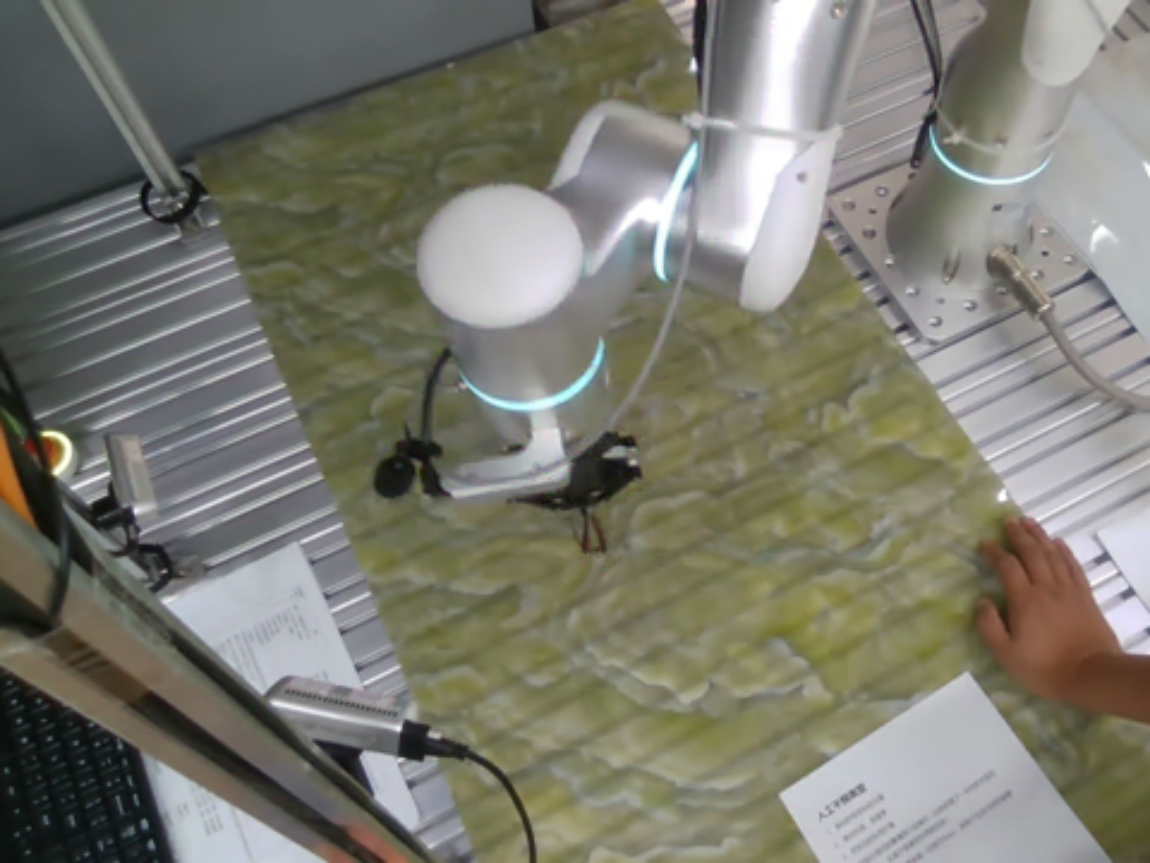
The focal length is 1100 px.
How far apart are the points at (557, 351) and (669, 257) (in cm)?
9.4
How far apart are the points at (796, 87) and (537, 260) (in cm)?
18.3
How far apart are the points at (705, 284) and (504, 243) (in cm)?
15.5
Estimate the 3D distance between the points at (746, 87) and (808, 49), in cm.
4.2
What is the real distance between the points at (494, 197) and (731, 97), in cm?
15.5
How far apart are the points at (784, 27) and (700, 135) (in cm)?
9.6
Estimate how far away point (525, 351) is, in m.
0.66
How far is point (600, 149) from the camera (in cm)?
67.5
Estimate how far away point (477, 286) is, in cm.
59.5
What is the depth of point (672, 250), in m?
0.69
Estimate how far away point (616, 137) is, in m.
0.68
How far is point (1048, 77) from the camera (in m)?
0.97
